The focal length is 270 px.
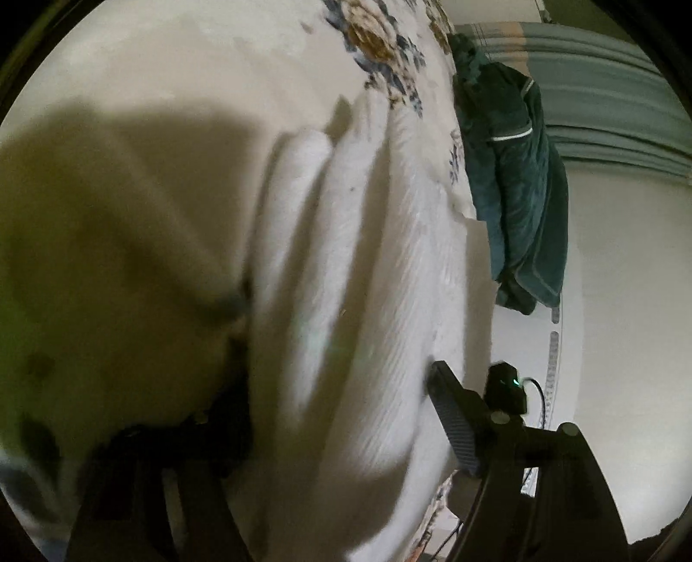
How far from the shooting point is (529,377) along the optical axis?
0.835 metres

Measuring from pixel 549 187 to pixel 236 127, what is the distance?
937mm

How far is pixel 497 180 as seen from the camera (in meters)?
0.471

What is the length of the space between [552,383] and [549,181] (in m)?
0.762

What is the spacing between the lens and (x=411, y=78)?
21.8cm

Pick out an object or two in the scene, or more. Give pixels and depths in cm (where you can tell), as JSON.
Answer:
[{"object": "dark green garment", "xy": [515, 186], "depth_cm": 47.8}, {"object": "floral blanket", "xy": [182, 87]}, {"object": "white ribbed garment", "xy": [359, 277]}]

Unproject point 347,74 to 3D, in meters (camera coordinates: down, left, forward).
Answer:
(-0.144, 0.000, 0.134)

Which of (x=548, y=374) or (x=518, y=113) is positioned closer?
(x=518, y=113)

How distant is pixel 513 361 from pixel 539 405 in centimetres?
22.7

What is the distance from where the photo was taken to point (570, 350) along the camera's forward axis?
0.798 metres

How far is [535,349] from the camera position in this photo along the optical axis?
2.844 feet

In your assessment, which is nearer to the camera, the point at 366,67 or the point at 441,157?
the point at 366,67

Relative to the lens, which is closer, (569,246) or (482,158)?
(482,158)

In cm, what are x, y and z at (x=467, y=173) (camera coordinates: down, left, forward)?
(-23.2, -23.9, 45.6)

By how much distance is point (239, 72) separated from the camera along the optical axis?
7.3cm

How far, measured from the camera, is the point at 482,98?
14.32 inches

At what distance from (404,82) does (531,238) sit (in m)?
0.616

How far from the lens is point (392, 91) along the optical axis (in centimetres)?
18.6
